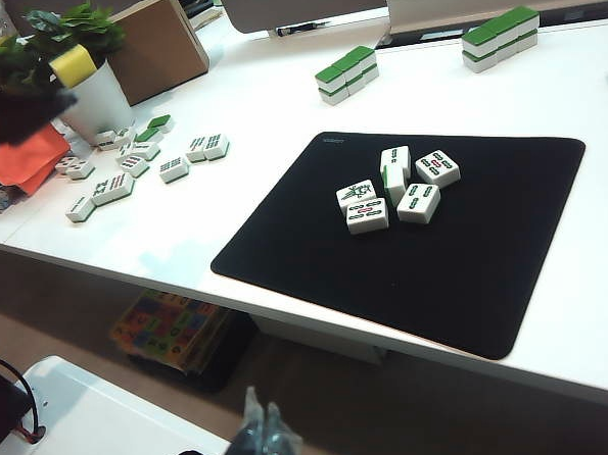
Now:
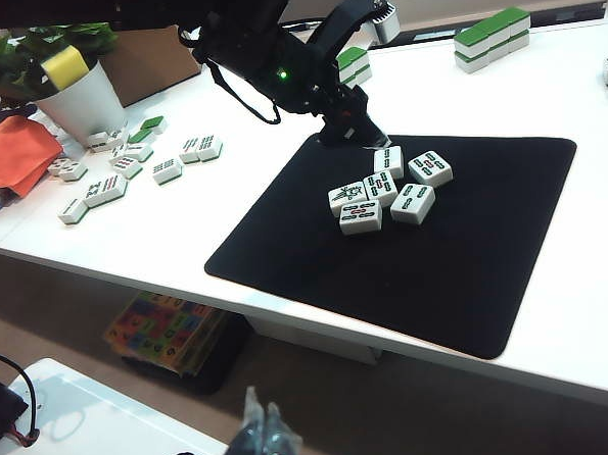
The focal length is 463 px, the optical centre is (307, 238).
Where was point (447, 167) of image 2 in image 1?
[454, 167]
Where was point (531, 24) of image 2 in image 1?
[540, 24]
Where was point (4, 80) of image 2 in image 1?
[13, 78]
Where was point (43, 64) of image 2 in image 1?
[51, 63]
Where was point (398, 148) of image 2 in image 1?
[405, 148]
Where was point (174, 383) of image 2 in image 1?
[179, 381]
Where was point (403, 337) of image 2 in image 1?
[410, 337]
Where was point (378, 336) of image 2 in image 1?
[386, 336]
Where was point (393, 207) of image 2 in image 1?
[400, 207]
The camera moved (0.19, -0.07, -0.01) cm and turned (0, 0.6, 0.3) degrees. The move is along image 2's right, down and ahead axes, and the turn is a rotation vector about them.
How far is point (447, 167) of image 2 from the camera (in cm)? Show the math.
Match in image 1: (454, 167)
Lens distortion: small
Without the rotation = (454, 167) rotated by (0, -0.6, -0.3) degrees = (448, 166)
Disparity in x = 448 - 447 = 1 px, too small to triangulate
Depth ~ 52.2 cm
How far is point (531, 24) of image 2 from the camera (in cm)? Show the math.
Match in image 1: (540, 24)
Lens distortion: small
Without the rotation = (540, 24) rotated by (0, -0.6, -0.3) degrees = (533, 24)
Disparity in x = 533 - 531 = 2 px, too small to triangulate
Depth ~ 71.8 cm
